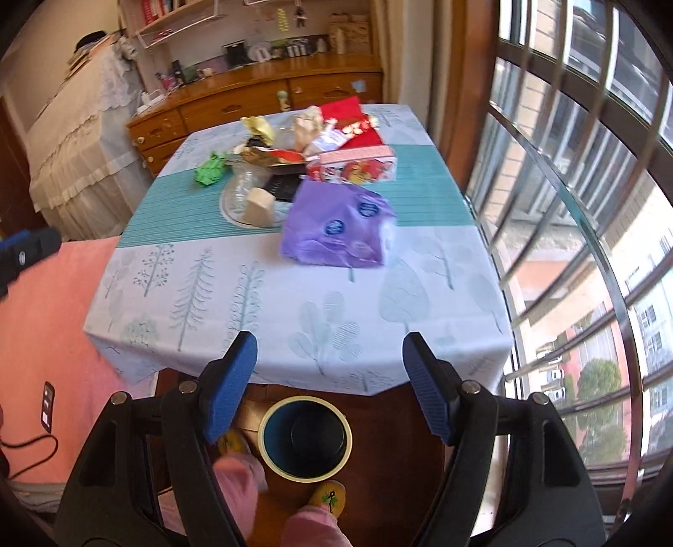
Prompt: Ranking point (269, 75) and point (292, 331) by distance from the camera, which comes out farther?
A) point (292, 331) B) point (269, 75)
Response: B) point (269, 75)

Prompt: How far are point (313, 232) and point (471, 466) from each other?
A) 19.3 centimetres B) 27.3 centimetres
Response: B) 27.3 centimetres

Prompt: Taking 20 centimetres as the threshold, is point (313, 232) beyond it from the camera?
A) No B) Yes
Response: B) Yes

Prompt: How far does the camera sit from point (181, 92)?
A) 28.3 centimetres B) 51.6 centimetres C) 94.3 centimetres
Response: C) 94.3 centimetres

Prompt: Please give distance of point (181, 92) from point (269, 75).
A) 59.3 centimetres B) 101.5 centimetres
Response: A) 59.3 centimetres

Prompt: what is distance of point (338, 176) to the camera
A) 38.5 centimetres B) 83.4 centimetres C) 180.7 centimetres
Response: A) 38.5 centimetres

